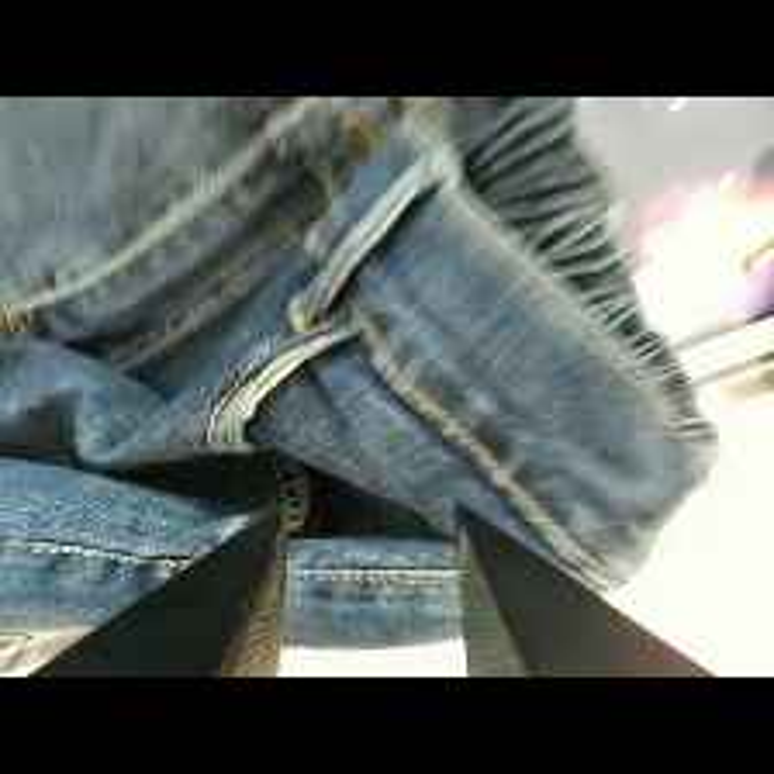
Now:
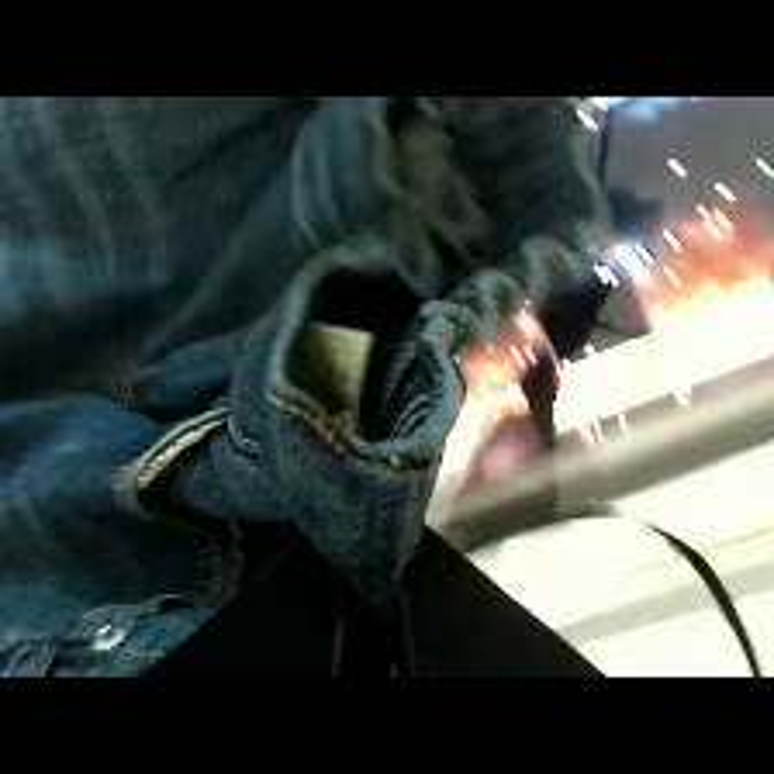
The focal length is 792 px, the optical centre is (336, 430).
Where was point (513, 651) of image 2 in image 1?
on the gripper
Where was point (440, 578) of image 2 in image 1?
on the gripper
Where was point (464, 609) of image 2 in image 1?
on the gripper
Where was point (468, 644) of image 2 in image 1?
on the gripper
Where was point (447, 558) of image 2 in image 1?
on the gripper
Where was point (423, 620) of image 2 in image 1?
on the gripper
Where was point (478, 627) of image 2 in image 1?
on the gripper
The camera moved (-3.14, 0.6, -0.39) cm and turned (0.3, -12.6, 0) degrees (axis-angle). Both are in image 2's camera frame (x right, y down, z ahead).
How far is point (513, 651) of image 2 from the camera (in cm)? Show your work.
Match in image 1: it moves with the camera, so can't triangulate
Estimated depth ≈ 10.5 cm
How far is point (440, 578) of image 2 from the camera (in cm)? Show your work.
Match in image 1: it moves with the camera, so can't triangulate
Estimated depth ≈ 12.7 cm
